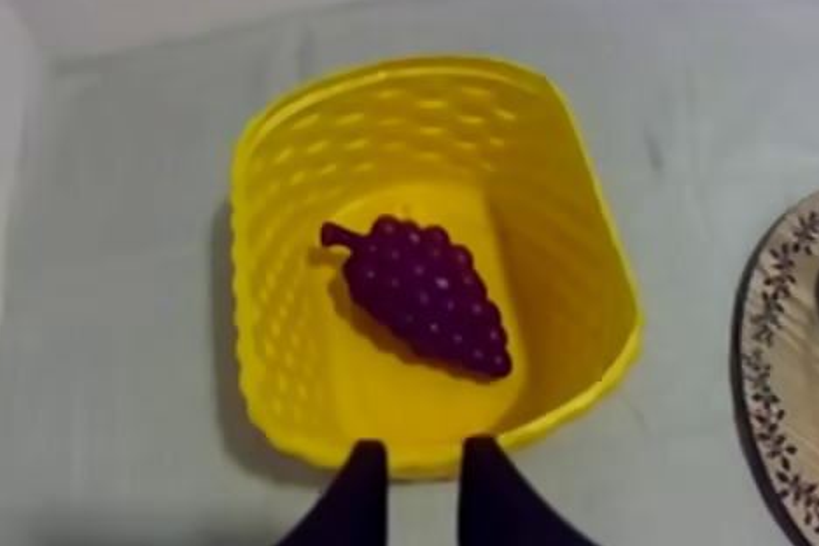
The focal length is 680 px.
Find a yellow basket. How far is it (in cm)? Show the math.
Location: (277, 340)
Opposite edges: (235, 319), (607, 213)
Size in pixels = sqrt((607 - 235)**2 + (319 - 213)**2) = 387 px
Real size ~ 19.4 cm
Distance = focal length * real size / size in pixels = 680 * 19.4 / 387 = 34.1 cm
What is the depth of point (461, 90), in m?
0.40
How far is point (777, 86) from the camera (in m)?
0.49
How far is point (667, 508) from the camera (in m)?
0.38
